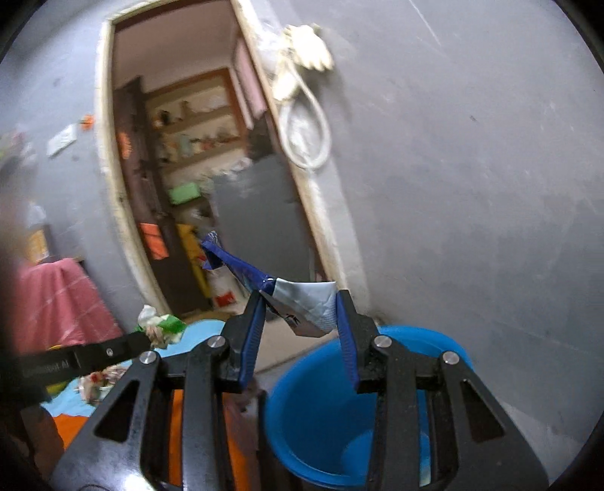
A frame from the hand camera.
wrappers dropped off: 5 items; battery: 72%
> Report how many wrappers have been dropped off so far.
5 wrappers have been dropped off so far.
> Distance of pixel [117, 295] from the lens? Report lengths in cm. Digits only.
66.3
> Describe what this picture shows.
A two-fingered black gripper holds a crumpled blue and whitish wrapper-like item in a grey-walled room, with an open doorway leading to shelves beyond.
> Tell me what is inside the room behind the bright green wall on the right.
The wall on the right is grey, not bright green, and what is behind it can't be seen.
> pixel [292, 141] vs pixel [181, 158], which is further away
pixel [181, 158]
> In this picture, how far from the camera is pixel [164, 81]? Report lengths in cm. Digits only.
152.2
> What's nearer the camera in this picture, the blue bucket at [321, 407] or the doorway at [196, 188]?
blue bucket
